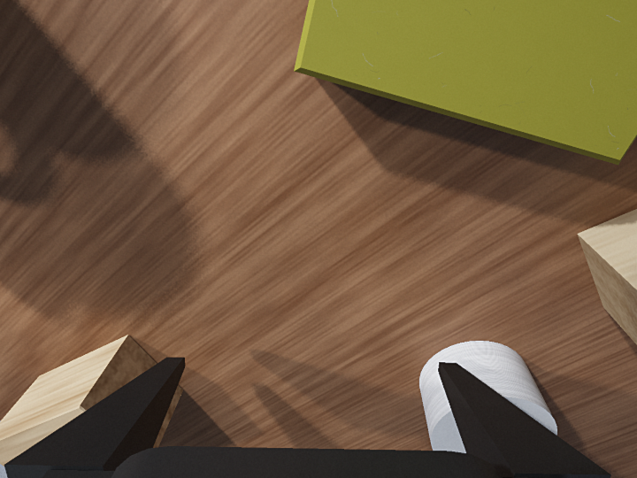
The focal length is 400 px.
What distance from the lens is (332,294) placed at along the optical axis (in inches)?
6.47

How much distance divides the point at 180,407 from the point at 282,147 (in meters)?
0.15

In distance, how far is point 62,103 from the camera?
5.25 inches

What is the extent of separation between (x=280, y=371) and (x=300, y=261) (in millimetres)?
61

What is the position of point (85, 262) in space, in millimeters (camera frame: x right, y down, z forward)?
(-95, 10, 164)

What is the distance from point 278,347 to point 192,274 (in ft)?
0.16

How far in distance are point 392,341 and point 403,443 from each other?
6.9cm

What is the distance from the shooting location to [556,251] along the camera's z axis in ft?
0.49

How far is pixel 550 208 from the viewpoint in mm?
141

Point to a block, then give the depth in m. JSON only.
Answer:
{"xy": [490, 63], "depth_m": 0.097}

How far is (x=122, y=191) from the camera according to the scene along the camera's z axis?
14.8cm

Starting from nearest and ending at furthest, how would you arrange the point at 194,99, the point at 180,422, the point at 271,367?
1. the point at 194,99
2. the point at 271,367
3. the point at 180,422

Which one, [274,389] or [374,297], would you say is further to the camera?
[274,389]

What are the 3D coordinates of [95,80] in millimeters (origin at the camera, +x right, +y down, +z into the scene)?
(-71, -51, 129)

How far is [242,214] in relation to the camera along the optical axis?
14.9 cm

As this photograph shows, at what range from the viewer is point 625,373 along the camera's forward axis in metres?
0.17

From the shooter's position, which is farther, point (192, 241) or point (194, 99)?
point (192, 241)

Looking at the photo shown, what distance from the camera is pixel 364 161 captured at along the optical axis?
0.14 m

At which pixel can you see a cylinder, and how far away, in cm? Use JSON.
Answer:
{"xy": [493, 372], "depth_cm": 15.6}
